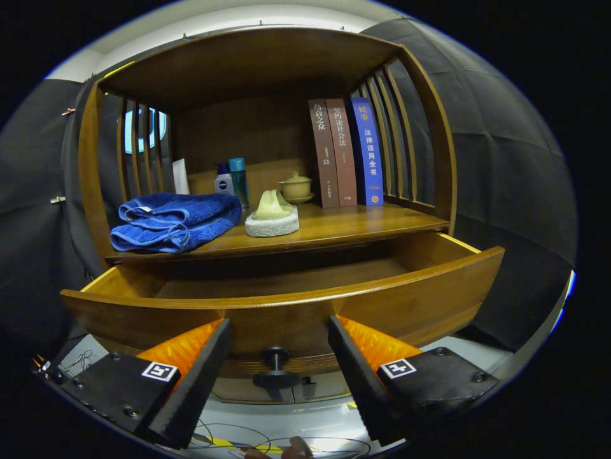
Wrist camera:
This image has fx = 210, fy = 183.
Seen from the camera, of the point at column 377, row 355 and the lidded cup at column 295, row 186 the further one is the lidded cup at column 295, row 186.
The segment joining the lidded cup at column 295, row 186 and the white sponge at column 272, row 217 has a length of 22 cm.
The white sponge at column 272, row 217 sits 26 cm from the camera.
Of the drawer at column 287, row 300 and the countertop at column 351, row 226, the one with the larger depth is the countertop.
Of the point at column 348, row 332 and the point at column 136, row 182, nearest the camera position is the point at column 348, row 332.
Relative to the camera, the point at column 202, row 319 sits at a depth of 13 cm.
